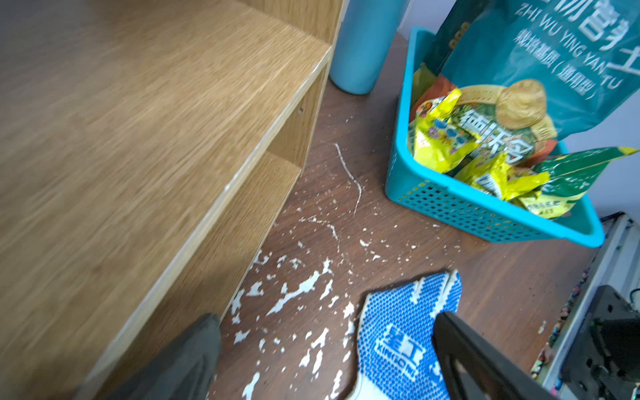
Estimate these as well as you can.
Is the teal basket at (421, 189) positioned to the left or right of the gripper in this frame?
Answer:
Right.
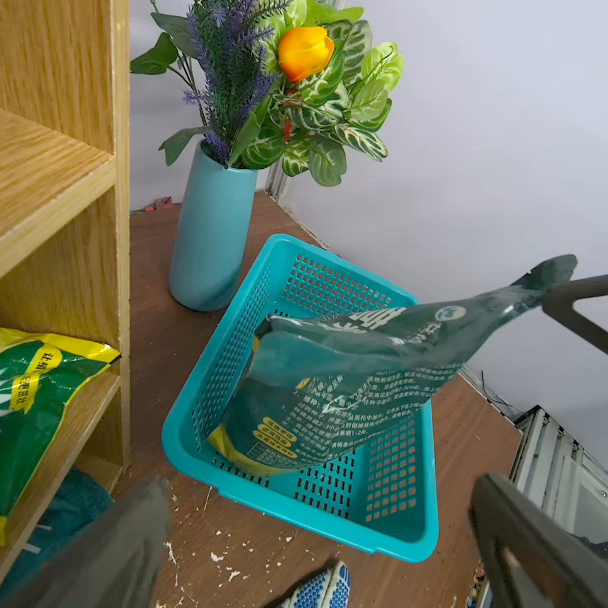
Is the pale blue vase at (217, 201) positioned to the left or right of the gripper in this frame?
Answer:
Left.
